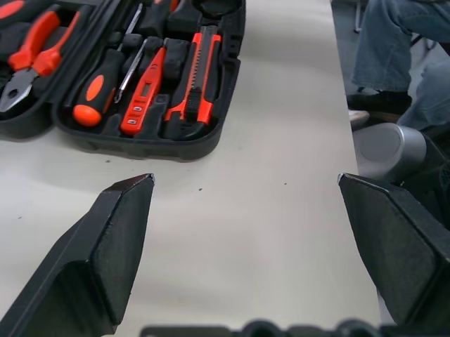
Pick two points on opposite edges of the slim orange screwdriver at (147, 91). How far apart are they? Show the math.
Physical size ≈ 1.8 cm
Opposite edges: (136, 86), (155, 95)
Size in the image = sqrt((155 - 136)^2 + (95 - 86)^2) = 21 px
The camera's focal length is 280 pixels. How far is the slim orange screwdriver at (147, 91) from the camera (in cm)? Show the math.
Distance from the camera = focal length * physical size / size in the image = 280 * 1.8 / 21 = 24.0 cm
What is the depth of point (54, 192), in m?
0.203
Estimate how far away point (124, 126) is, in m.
0.217
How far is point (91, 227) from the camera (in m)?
0.065
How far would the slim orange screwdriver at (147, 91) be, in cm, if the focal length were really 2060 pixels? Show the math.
Distance from the camera = focal length * physical size / size in the image = 2060 * 1.8 / 21 = 176.6 cm
